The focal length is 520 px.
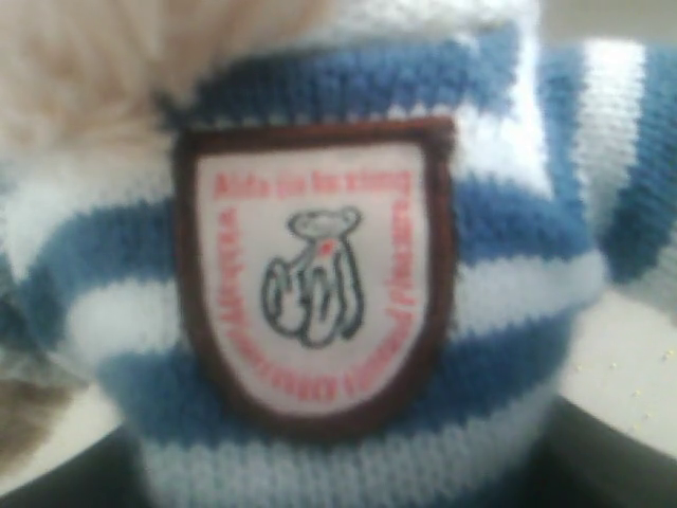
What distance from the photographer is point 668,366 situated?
0.212m

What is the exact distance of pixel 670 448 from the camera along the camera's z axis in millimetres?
218

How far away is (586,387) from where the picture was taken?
8.60 inches

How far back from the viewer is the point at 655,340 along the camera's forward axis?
21.1cm
